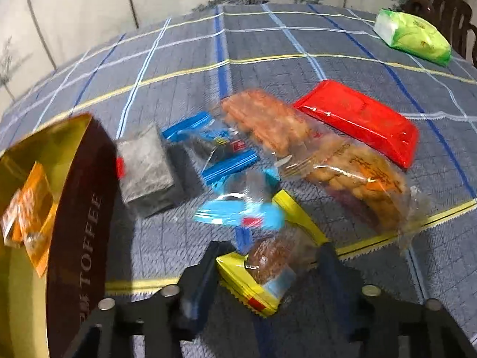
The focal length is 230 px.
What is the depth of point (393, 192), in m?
0.127
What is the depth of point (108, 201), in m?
0.129
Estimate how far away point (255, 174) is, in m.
0.127
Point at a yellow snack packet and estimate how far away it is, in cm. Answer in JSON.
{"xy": [261, 298], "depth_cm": 10.0}
